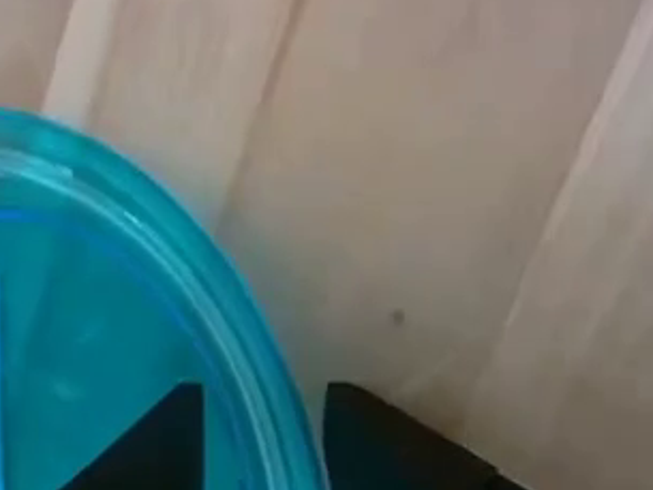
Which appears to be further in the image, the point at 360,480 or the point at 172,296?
the point at 172,296

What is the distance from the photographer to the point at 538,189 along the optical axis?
0.362 feet

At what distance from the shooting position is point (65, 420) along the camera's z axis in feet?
0.415

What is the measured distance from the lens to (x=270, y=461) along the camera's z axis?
0.383ft

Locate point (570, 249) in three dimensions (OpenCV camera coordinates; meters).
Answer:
(0.035, 0.001, 0.109)

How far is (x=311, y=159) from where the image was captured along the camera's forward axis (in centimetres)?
11.9

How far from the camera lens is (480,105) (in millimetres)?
113

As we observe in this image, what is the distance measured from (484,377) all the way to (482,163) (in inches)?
1.29

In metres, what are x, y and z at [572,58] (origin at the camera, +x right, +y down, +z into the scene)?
(0.035, -0.027, 0.110)

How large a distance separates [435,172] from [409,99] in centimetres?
1.2

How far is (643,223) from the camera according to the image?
107 mm

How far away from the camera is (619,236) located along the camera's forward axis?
0.107 meters

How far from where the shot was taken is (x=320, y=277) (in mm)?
118

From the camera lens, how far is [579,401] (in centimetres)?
10.8

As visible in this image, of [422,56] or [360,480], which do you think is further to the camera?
[422,56]

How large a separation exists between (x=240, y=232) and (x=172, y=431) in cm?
4.7

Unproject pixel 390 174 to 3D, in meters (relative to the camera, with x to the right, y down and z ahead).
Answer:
(0.010, -0.011, 0.116)

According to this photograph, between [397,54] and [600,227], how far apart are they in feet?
0.133

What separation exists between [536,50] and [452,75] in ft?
0.039

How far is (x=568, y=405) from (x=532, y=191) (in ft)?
0.105
